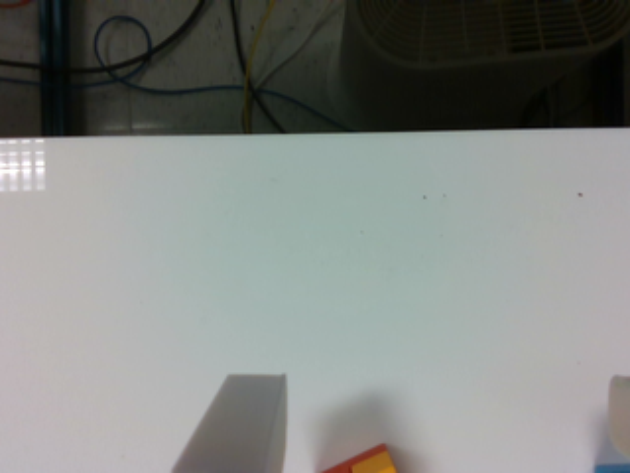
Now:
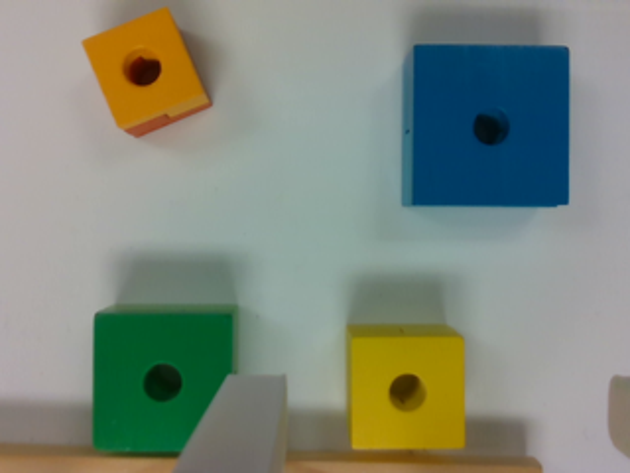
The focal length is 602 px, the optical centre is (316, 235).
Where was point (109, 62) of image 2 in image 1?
out of view
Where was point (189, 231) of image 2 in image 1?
out of view
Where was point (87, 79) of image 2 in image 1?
out of view
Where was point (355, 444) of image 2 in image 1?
out of view
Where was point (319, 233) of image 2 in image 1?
out of view
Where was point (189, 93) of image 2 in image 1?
out of view
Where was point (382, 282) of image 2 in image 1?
out of view
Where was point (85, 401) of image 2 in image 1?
out of view
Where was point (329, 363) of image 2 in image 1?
out of view
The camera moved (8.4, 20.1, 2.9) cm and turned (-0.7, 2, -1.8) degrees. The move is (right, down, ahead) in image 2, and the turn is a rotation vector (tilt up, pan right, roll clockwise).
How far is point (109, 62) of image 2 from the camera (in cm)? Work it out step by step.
In image 1: out of view, so can't triangulate
Depth by eye ≈ 25.4 cm
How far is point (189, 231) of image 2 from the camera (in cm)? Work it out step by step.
In image 1: out of view, so can't triangulate
Depth by eye ≈ 28.3 cm
